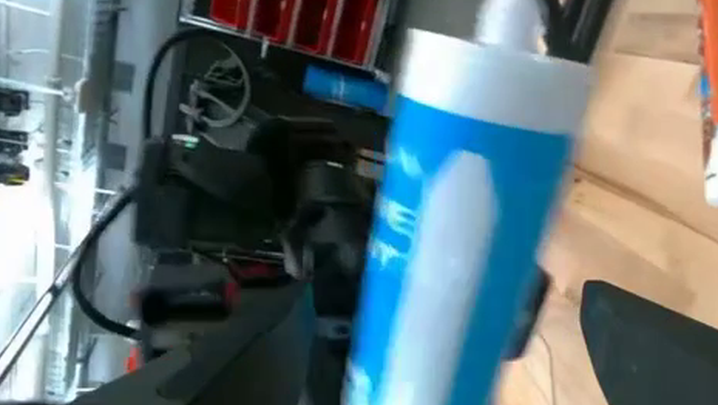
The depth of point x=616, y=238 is 0.5 m.
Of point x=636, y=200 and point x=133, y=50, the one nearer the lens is point x=636, y=200.
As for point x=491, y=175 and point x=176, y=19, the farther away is point x=176, y=19.
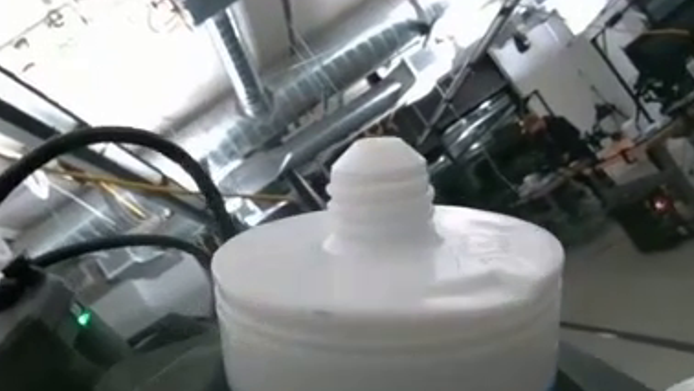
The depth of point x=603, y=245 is 5.4 m.
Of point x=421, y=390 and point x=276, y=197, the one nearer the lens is point x=421, y=390.
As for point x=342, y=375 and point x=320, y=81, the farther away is point x=320, y=81.
